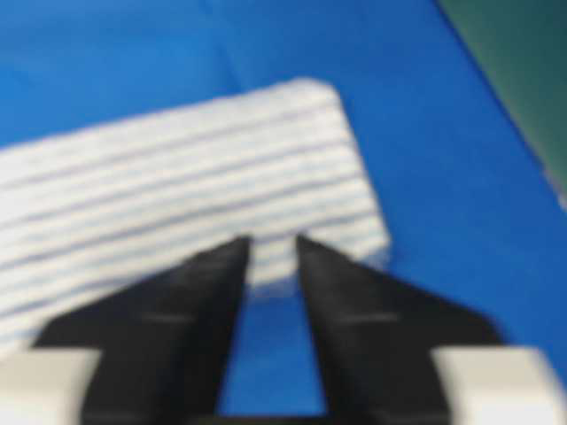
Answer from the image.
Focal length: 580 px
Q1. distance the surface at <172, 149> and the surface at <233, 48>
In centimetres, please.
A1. 10.0 cm

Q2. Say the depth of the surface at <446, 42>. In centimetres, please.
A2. Looks like 42.2 cm.

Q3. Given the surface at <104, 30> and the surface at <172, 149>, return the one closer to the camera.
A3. The surface at <172, 149>, by the look of it.

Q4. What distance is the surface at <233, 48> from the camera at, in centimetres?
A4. 41.9 cm.

